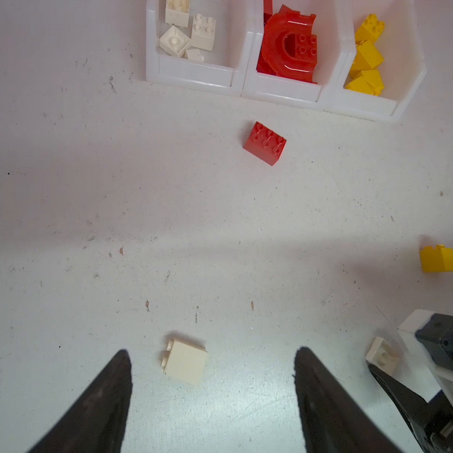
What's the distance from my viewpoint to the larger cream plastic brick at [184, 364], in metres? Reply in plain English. From where the picture was taken, the larger cream plastic brick at [184, 364] is about 0.261 metres away.
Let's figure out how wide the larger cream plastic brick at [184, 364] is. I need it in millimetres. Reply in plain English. Side to side, the width of the larger cream plastic brick at [184, 364] is about 39 millimetres.
